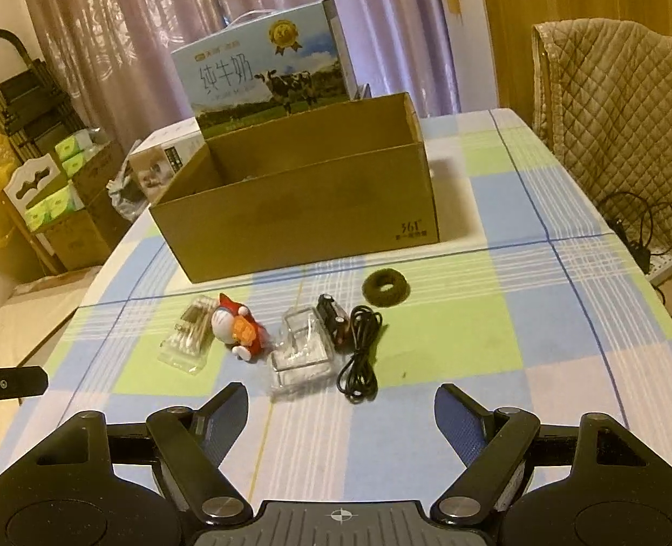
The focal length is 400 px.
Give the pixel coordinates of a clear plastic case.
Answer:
(301, 352)

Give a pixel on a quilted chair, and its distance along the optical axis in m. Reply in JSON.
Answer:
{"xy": [623, 99], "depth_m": 0.612}

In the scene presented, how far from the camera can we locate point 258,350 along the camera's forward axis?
1.310 ft

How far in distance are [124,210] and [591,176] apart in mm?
1391

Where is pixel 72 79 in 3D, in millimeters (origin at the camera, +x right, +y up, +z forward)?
(-1375, 1035, 1612)

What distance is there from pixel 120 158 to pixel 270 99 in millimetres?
1111

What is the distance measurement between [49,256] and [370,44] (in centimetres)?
153.8

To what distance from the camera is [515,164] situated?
1.845ft

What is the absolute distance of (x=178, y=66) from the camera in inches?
23.17

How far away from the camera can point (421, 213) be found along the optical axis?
1.445 feet

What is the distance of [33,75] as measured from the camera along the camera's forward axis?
1485 mm

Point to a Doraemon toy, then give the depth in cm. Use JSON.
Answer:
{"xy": [239, 328], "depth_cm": 38.9}

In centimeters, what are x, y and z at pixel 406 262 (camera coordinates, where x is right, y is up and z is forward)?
(8.0, 1.3, 45.7)

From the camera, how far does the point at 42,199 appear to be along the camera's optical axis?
118.0 cm

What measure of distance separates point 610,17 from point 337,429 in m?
0.894

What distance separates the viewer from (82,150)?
1.372m

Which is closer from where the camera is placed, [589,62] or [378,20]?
[589,62]

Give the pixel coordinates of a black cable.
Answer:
(361,352)

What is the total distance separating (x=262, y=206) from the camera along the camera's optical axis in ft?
1.469

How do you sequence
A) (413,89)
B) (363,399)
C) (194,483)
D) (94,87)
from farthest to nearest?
(94,87) > (413,89) > (363,399) > (194,483)

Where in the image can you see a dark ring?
(386,288)

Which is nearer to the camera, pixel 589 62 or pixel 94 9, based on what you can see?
pixel 589 62

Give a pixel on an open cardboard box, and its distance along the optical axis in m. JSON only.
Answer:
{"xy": [304, 223], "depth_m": 0.460}
